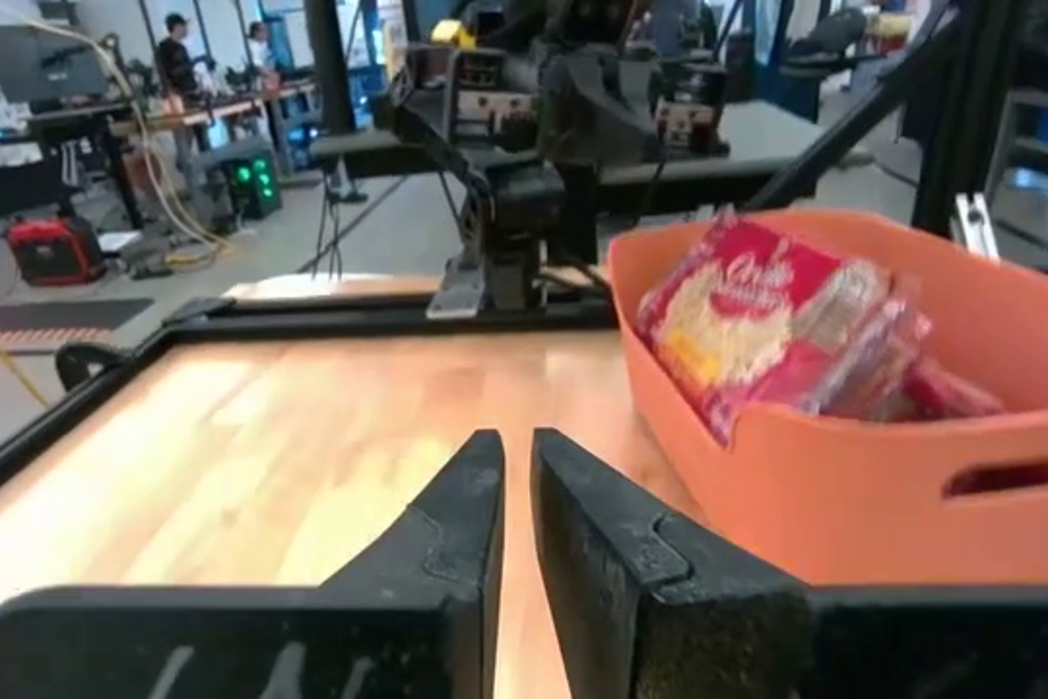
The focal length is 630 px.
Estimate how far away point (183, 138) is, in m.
4.62
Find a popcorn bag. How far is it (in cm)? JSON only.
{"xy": [779, 323], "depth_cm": 29.7}
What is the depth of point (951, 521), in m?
0.24
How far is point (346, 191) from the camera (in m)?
1.04
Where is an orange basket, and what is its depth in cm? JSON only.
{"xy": [831, 494], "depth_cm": 24.1}
